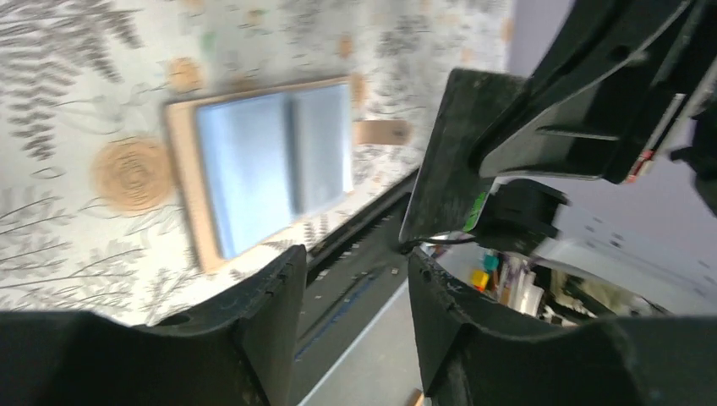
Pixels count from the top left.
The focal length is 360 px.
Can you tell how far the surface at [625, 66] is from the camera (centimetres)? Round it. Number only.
17
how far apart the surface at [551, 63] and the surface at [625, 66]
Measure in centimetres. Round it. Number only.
3
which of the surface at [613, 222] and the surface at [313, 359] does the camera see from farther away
surface at [613, 222]
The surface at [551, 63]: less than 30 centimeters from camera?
Yes.
